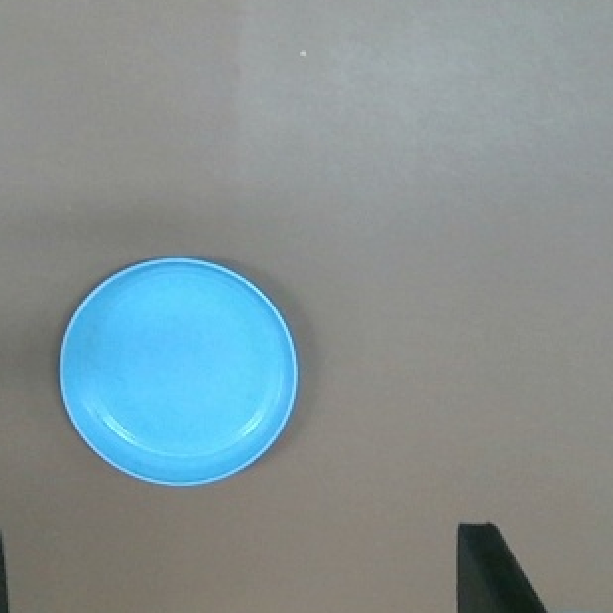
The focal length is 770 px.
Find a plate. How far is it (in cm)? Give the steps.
Location: (179, 369)
Edges: (60, 371), (296, 371)
Apparent size = 296 - 60 = 236 px
True size ≈ 19.9 cm
Distance from the camera = focal length · true size / apparent size = 770 · 19.9 / 236 = 64.9 cm
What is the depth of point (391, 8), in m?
0.62
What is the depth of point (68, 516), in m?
0.69
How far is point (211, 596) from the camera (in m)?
0.70
